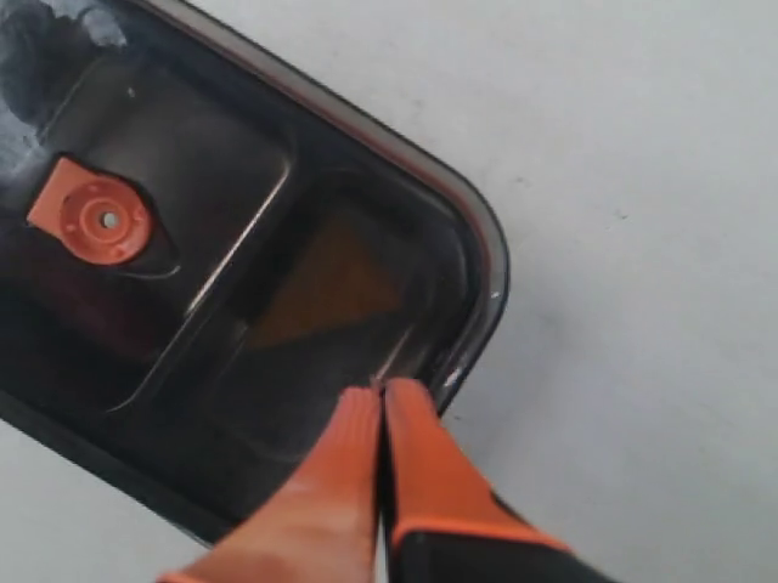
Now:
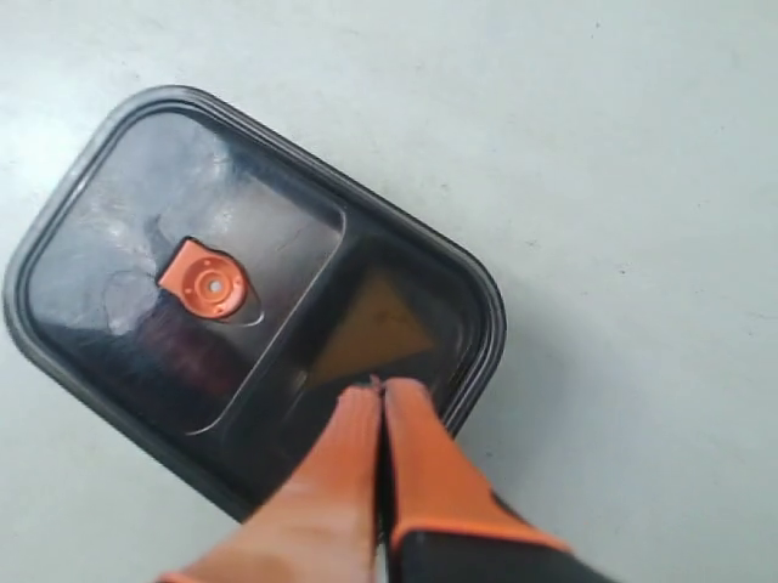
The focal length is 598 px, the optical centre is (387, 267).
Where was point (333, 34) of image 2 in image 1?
out of view
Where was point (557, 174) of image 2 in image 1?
[556, 93]
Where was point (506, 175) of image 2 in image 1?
[495, 91]
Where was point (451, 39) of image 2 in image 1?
out of view
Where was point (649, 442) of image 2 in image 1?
[631, 407]
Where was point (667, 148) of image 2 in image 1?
[689, 67]
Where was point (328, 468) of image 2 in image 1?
on the gripper
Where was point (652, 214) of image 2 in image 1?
[662, 149]
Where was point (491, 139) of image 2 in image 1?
[479, 42]
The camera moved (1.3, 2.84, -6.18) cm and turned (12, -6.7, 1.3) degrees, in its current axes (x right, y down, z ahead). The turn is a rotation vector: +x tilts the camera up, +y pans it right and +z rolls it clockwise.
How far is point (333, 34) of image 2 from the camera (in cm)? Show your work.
Match in image 1: out of view, so can't triangulate
Depth ≈ 36.2 cm
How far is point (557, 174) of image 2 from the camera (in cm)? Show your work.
Match in image 1: (556, 93)
Lens distortion: small
Without the rotation = (556, 93) rotated by (-12, 6.7, -1.3) degrees = (624, 214)
Disparity in x = 624 - 557 = 67 px
Pixels from centre = 624 - 387 = 237 px
Depth = (focal length · move right - pixels from centre · move ahead) / disparity = (598 · 1.3 - 237 · (-6.18)) / 67 = (777.4 - (-1464.66)) / 67 = 2242.06 / 67 = 33.5 cm
